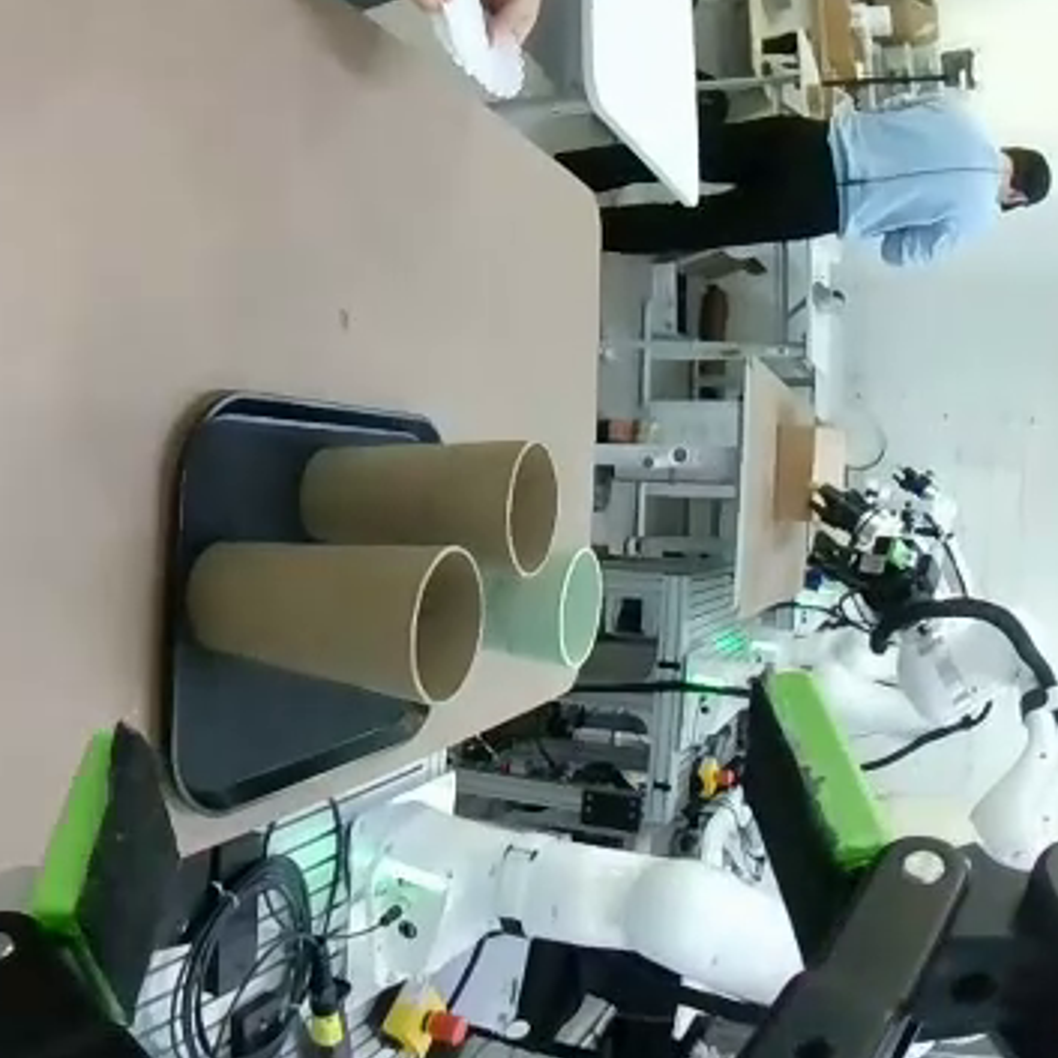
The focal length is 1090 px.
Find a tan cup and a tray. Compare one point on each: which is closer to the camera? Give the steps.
Tan cup: at (385, 618), depth ≈ 54.6 cm
Tray: at (256, 729), depth ≈ 68.8 cm
Depths: 54.6 < 68.8
Closer to the camera: tan cup
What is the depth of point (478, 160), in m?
0.983
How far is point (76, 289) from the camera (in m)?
0.550
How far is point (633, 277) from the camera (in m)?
4.595
